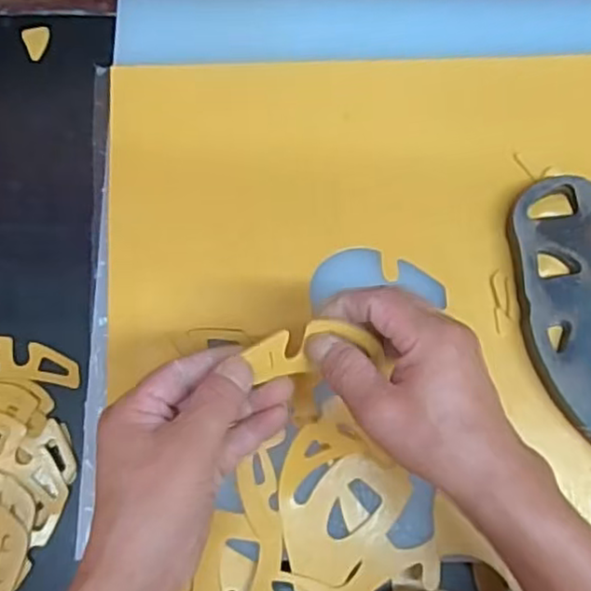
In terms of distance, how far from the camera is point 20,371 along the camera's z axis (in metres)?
0.541

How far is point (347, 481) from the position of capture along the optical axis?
0.504 metres

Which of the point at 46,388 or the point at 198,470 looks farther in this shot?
the point at 46,388

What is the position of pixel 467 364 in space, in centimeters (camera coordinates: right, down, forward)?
(9.2, 3.7, 36.6)

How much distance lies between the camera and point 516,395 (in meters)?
0.531

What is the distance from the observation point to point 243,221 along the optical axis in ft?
1.855

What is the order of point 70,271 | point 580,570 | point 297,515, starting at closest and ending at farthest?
point 580,570, point 297,515, point 70,271

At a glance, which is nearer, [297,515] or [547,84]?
[297,515]

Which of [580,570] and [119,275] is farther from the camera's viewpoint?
[119,275]

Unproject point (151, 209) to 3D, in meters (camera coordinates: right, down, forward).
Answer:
(-0.118, -0.071, 0.555)

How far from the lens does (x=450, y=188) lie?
563mm

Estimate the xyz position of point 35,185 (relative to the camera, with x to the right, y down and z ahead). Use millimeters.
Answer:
(-222, -94, 578)

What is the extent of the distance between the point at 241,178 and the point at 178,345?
0.152 metres

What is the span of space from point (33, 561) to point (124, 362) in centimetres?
16.7

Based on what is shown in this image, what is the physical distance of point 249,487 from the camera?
0.499 metres

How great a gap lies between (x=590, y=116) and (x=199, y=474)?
0.447 meters

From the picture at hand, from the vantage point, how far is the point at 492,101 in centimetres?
57.4

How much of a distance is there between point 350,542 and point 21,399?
0.277m

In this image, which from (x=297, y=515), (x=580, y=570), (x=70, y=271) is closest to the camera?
(x=580, y=570)

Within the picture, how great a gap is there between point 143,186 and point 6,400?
0.662ft

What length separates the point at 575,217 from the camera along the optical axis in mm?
539

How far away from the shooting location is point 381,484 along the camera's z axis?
0.504 metres

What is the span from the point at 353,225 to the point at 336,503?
0.728ft
